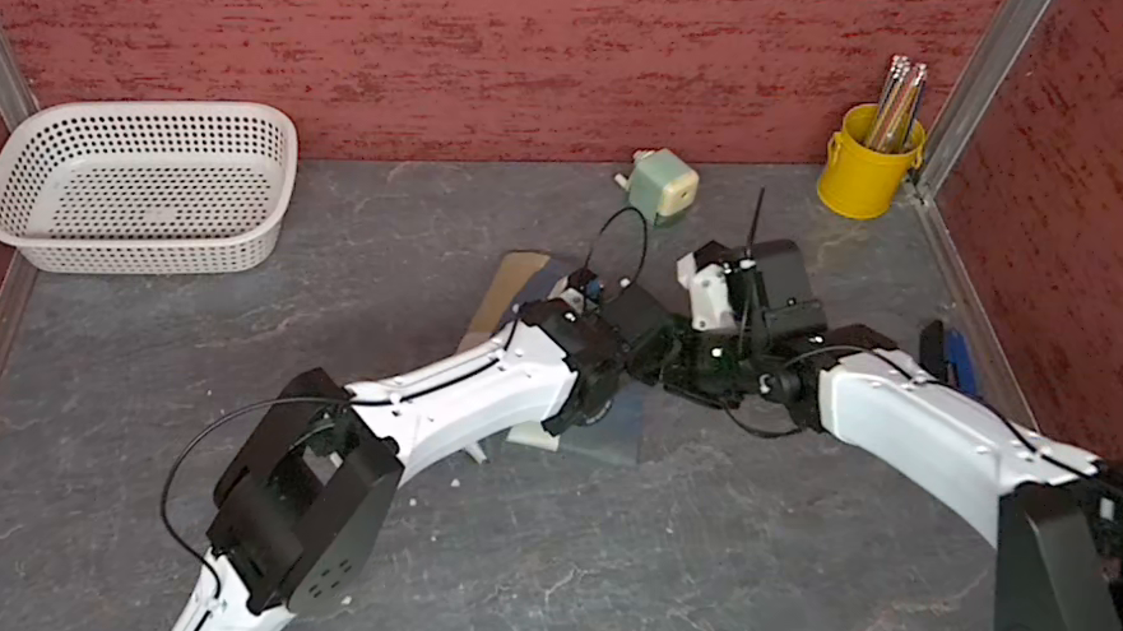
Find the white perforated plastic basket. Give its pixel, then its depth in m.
(189, 182), 1.211 m
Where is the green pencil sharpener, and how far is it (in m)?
(659, 186), 1.126 m
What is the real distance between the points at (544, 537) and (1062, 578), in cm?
51.7
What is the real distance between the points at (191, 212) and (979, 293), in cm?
100.5
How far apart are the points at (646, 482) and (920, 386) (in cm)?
39.9
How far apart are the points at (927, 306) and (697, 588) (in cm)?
47.6
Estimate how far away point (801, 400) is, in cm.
67.6
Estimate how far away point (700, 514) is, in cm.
93.3
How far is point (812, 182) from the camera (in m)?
1.23
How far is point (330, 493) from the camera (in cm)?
54.4
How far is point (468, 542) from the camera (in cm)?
91.2
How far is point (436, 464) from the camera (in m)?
0.62
